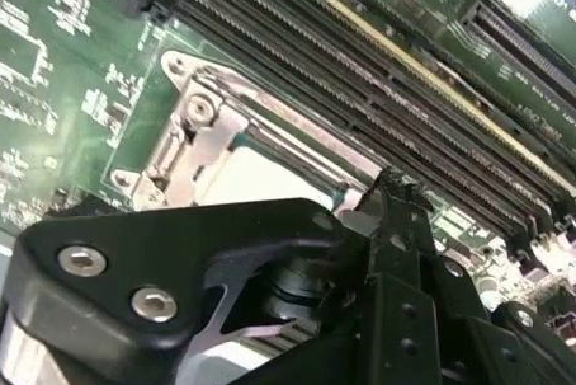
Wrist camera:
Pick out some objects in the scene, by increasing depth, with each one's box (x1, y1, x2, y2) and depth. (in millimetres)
1. black RAM slot: [176, 3, 520, 234]; 157 mm
2. cylindrical capacitor: [476, 276, 500, 310]; 196 mm

